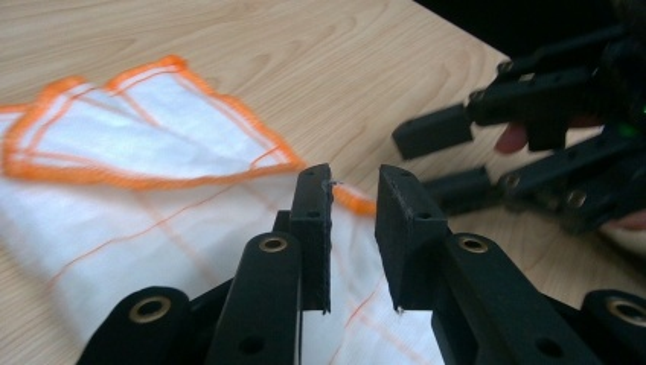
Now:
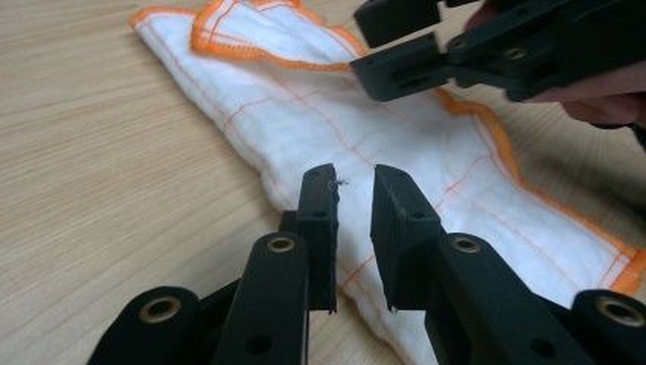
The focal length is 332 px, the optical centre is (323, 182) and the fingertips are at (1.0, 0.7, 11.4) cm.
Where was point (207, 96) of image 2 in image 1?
[24, 248]
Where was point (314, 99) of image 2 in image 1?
[183, 220]
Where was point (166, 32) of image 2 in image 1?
out of view
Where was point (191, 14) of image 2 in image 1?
[10, 113]
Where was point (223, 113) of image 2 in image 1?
[41, 276]
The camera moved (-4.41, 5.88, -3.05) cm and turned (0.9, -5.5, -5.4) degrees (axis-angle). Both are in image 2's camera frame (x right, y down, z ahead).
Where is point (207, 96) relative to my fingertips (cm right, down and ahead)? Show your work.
Same point in image 1: (24, 248)
Lens distortion: small
Corrected for the turn = (24, 248) rotated by (-0.9, 5.5, 5.4) degrees = (72, 223)
Disparity in x = 72 - 207 = -135 px
Pixels from centre = 72 - 323 = -251 px
Depth = (focal length * move right - pixels from centre * move ahead) / disparity = (332 * (-4.41) - (-251) * (-3.05)) / (-135) = (-1464.12 - 765.55) / (-135) = -2229.67 / (-135) = 16.5 cm
Right of the camera = (x - centre x) * depth / focal length = (207 - 323) * 16.5 / 332 = -5.8 cm
Down from the camera = (y - centre y) * depth / focal length = (96 - 182) * 16.5 / 332 = -4.3 cm
Offset = (right, down, depth) - fingertips = (-5.8, -4.3, 16.5) - (1.0, 0.7, 11.4) = (-6.8, -5.0, 5.1) cm
Is that point where the fingertips would close? no
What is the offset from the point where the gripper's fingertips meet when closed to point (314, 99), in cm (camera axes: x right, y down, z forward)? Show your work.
Same point in image 1: (183, 220)
Lens distortion: small
Corrected for the turn = (183, 220) rotated by (-0.9, 5.5, 5.4) degrees = (216, 212)
Disparity in y = 212 - 99 = 113 px
Pixels from centre = 212 - 182 = 30 px
Depth = (focal length * move down - pixels from centre * move ahead) / disparity = (332 * 5.88 - 30 * (-3.05)) / 113 = (1952.16 - (-91.5)) / 113 = 2043.66 / 113 = 18.1 cm
Right of the camera = (x - centre x) * depth / focal length = (314 - 323) * 18.1 / 332 = -0.5 cm
Down from the camera = (y - centre y) * depth / focal length = (99 - 182) * 18.1 / 332 = -4.5 cm
Offset = (right, down, depth) - fingertips = (-0.5, -4.5, 18.1) - (1.0, 0.7, 11.4) = (-1.5, -5.2, 6.7) cm
Is that point where the fingertips would close? no
